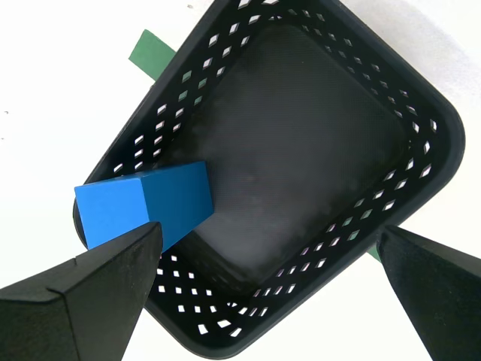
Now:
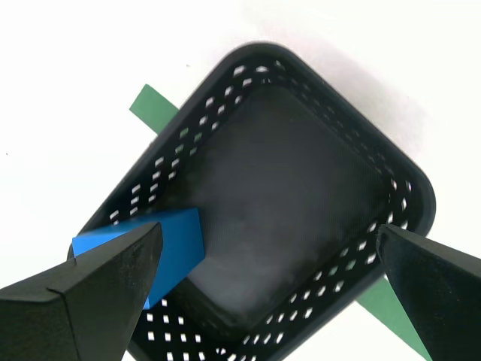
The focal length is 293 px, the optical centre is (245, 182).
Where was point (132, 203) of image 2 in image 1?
[136, 156]
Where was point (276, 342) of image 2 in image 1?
[288, 293]
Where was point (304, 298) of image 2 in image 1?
[317, 250]
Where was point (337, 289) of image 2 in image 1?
[351, 239]
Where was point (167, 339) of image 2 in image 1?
[178, 292]
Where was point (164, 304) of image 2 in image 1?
[174, 260]
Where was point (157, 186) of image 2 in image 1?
[161, 138]
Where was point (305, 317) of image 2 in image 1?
[318, 267]
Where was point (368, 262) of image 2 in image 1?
[386, 209]
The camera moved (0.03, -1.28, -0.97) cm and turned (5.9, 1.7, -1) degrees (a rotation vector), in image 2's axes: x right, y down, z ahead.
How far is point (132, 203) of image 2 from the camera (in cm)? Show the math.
Same point in image 1: (136, 156)
Lens distortion: small
With the camera's turn undone = (136, 156) rotated by (-5.9, -1.7, 1) degrees = (127, 184)
Parallax in y = 184 - 203 = -19 px
Pixels from centre = 184 - 182 = 2 px
Depth = (focal length * move down - pixels from centre * move ahead) / parallax = (293 * (-1.28) - 2 * (-0.97)) / (-19) = (-375.04 - (-1.94)) / (-19) = -373.1 / (-19) = 19.6 cm
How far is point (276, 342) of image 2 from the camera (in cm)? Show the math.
Same point in image 1: (288, 293)
Lens distortion: small
With the camera's turn undone = (288, 293) rotated by (-5.9, -1.7, 1) degrees = (279, 329)
Parallax in y = 329 - 342 = -13 px
Pixels from centre = 329 - 182 = 147 px
Depth = (focal length * move down - pixels from centre * move ahead) / parallax = (293 * (-1.28) - 147 * (-0.97)) / (-13) = (-375.04 - (-142.59)) / (-13) = -232.45 / (-13) = 17.9 cm
